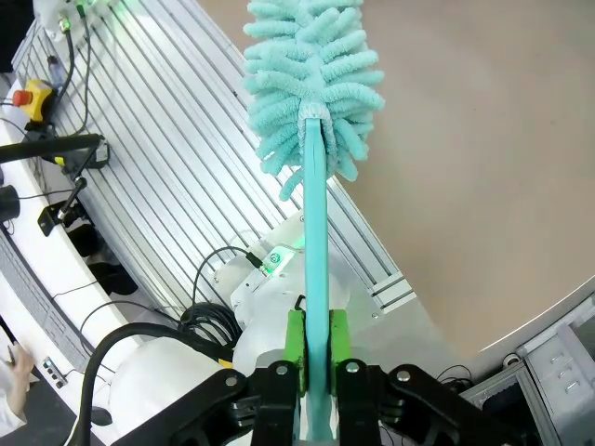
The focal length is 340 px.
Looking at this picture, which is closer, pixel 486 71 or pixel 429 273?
pixel 486 71

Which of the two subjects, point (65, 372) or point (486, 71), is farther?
point (65, 372)

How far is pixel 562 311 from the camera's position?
3.878 ft

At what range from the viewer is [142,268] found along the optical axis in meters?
0.656

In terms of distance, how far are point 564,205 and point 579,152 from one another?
70 mm

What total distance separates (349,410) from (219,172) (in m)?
0.517

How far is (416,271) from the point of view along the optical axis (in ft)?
1.280

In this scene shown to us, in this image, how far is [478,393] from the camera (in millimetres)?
1264

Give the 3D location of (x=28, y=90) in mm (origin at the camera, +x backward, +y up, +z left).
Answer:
(-535, 320, 611)

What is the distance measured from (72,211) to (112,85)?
278 mm

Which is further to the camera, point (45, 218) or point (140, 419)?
point (45, 218)

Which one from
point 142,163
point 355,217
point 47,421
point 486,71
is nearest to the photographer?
point 486,71

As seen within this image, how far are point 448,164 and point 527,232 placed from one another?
0.446ft

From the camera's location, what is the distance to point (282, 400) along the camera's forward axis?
0.089 m

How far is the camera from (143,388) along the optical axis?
8.88 inches

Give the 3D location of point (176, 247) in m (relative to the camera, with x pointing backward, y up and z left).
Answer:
(-0.623, -0.032, 0.235)

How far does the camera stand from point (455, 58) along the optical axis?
307 millimetres

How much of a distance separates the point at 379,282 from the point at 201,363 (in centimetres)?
36.2

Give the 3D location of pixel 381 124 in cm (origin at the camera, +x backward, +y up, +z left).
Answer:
(-35.0, 11.8, -9.4)

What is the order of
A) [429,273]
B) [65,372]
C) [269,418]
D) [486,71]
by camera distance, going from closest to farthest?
[269,418], [486,71], [429,273], [65,372]

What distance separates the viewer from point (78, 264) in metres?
0.568

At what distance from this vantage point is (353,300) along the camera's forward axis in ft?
1.854

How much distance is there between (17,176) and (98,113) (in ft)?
0.806
